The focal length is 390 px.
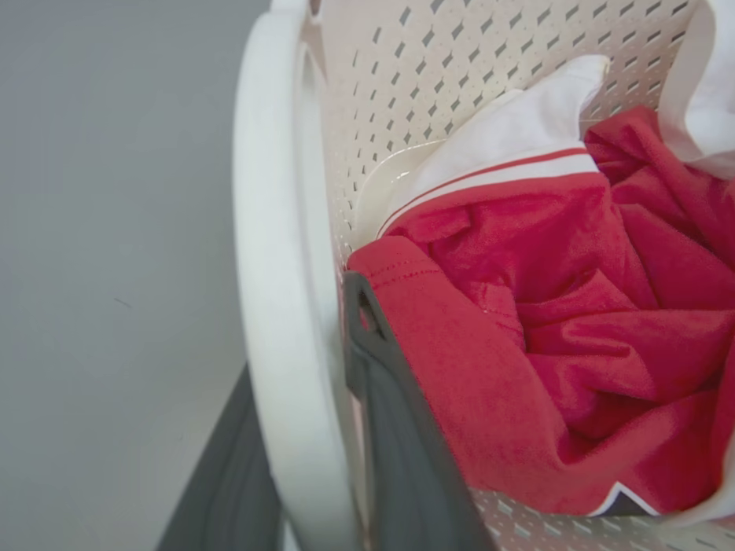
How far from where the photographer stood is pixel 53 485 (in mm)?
299

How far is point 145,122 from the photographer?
0.362 m

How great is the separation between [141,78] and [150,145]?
0.080 m

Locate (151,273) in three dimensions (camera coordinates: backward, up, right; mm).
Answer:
(-342, 2, -207)

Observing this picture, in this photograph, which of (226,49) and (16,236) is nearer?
(16,236)

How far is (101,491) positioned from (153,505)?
0.157 feet

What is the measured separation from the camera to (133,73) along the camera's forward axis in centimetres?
36.6

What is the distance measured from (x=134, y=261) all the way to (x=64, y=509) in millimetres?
230

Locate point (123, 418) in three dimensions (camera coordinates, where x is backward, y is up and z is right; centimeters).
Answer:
(-31.9, -13.1, -22.0)

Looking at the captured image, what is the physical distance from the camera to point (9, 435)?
297 millimetres

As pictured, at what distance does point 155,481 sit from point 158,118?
0.353 metres

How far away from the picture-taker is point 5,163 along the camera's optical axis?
0.327 metres

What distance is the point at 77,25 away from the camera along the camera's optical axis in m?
0.361

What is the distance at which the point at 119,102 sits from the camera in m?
0.359

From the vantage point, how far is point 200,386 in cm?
33.6

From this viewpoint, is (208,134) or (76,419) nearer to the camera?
(76,419)

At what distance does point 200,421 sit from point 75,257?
0.199 meters

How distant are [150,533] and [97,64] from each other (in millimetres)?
469

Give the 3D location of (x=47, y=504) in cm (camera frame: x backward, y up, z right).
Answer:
(-29.5, -20.4, -28.0)

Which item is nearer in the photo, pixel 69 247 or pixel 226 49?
pixel 69 247

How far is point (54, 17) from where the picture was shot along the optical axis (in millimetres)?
357
